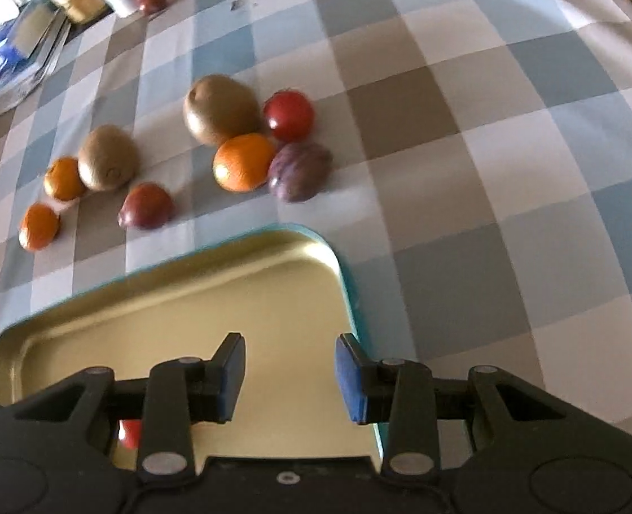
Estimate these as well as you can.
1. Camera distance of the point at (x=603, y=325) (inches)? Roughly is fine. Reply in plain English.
The z-distance from the camera to the point at (x=603, y=325) is 7 inches.
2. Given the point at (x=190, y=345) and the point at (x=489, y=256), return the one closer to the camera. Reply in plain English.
Between the point at (x=190, y=345) and the point at (x=489, y=256), the one that comes first in depth is the point at (x=489, y=256).
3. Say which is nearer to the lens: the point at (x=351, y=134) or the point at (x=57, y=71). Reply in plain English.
Of the point at (x=351, y=134) and the point at (x=57, y=71), the one in front from the camera's view is the point at (x=351, y=134).
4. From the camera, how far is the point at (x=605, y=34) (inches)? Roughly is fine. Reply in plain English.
The picture puts the point at (x=605, y=34) at a depth of 9 inches.
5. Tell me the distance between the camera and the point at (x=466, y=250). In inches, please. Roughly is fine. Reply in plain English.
The point at (x=466, y=250) sits 9 inches from the camera.
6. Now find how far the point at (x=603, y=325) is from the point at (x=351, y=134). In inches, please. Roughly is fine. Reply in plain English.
The distance separating the point at (x=351, y=134) and the point at (x=603, y=325) is roughly 8 inches.
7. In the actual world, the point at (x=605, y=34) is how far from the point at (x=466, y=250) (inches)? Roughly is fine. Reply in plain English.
In the real scene, the point at (x=605, y=34) and the point at (x=466, y=250) are separated by 8 inches, point to point.
